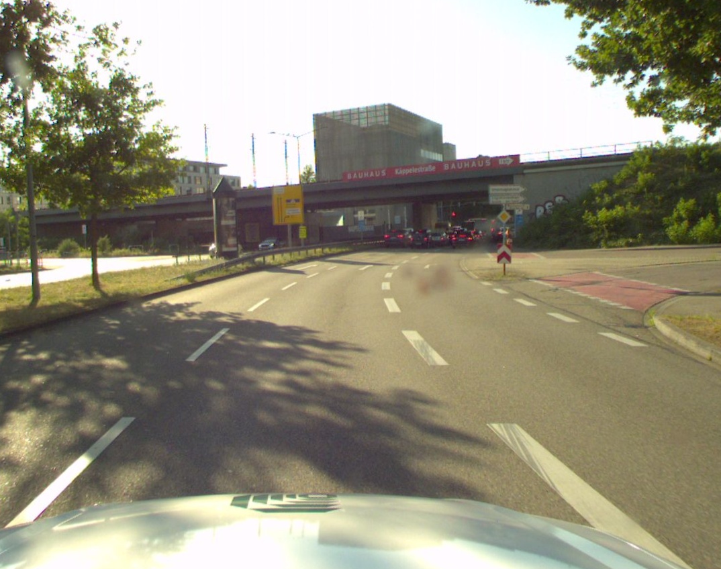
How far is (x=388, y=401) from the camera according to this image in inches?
259

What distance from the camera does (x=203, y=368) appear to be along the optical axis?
8.09 m

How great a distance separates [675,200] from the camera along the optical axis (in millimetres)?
47289

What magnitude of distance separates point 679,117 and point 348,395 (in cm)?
748

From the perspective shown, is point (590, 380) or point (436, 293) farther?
point (436, 293)

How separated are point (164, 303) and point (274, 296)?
3.40 m

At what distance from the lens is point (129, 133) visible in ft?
68.1

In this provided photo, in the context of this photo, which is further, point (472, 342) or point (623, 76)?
point (623, 76)

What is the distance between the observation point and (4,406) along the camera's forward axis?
19.6 ft

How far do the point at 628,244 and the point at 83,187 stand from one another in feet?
115

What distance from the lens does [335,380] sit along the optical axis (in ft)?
25.1

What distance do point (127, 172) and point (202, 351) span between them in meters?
14.9

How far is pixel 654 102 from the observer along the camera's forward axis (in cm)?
1204

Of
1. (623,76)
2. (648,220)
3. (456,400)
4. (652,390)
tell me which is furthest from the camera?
(648,220)

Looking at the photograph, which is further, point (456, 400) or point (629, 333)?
point (629, 333)

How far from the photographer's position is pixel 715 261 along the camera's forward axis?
98.4 ft

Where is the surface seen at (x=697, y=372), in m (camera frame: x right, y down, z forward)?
(3.91, 1.00, 8.44)

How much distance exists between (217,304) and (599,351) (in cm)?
959

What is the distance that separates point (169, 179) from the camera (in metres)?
20.3

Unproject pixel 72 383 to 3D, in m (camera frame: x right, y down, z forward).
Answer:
(-3.26, 1.10, 6.99)

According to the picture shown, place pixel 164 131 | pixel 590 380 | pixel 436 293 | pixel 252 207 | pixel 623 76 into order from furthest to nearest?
pixel 252 207 → pixel 164 131 → pixel 436 293 → pixel 623 76 → pixel 590 380

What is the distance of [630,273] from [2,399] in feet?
80.5

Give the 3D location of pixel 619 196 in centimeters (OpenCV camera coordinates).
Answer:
(1831, -645, 4995)
